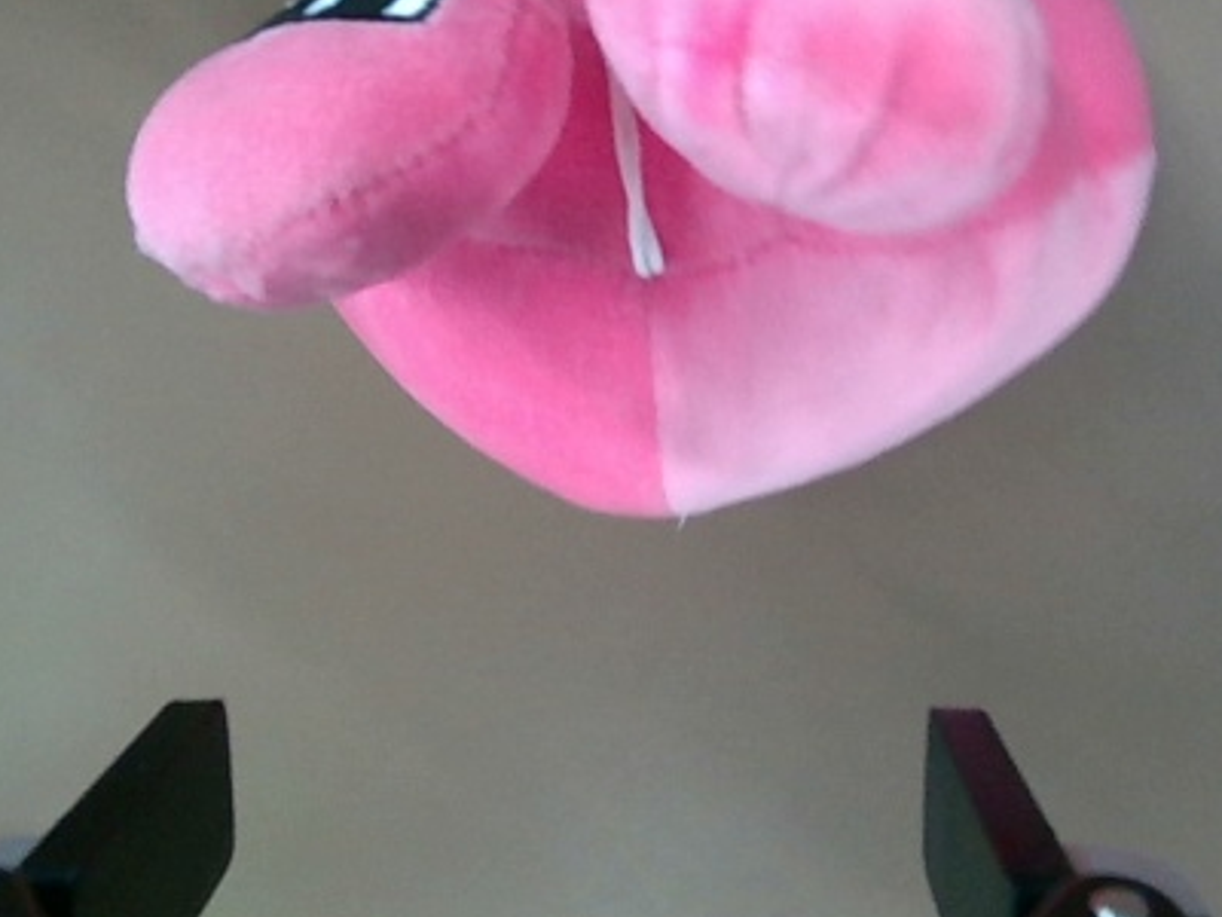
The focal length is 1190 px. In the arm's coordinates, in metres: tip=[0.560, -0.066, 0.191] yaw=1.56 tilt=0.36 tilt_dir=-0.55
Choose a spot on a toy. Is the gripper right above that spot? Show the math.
Toy: pixel (701, 132)
Going straight down, the gripper lands at: (663, 519)
Offset right in the picture ≈ 0.012 m
Offset up in the picture ≈ 0.083 m
Picture right, in the arm's axes = (cos(yaw), sin(yaw)) = (cos(1.56), sin(1.56)) = (0.011, 1.000)
Picture up, in the arm's axes = (-sin(yaw), cos(yaw)) = (-1.000, 0.011)
Move = offset right × picture right + offset up × picture up = 0.012 × (0.011, 1.000) + 0.083 × (-1.000, 0.011) = (-0.083, 0.013) m
Target = tip + move = (0.560, -0.066) + (-0.083, 0.013) = (0.477, -0.053) m
Length of the move = √((-0.083)² + 0.013²) = 0.084 m
Lined up (within 0.02 m)? 0.084 ≥ 0.02, so no
